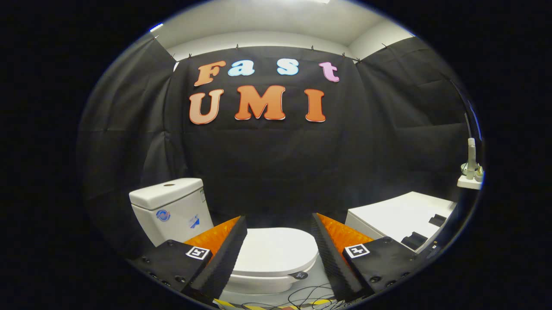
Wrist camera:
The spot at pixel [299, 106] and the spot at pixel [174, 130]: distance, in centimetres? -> approx 108.6 cm
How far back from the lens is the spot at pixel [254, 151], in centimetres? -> Looks like 99.1 cm.
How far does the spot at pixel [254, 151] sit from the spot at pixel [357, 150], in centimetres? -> I'd say 83.2 cm.
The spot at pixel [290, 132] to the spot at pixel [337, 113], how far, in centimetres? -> About 45.3 cm apart.
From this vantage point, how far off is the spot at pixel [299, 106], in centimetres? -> Approximately 100.5 cm.
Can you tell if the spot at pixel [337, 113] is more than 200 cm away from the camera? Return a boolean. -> false
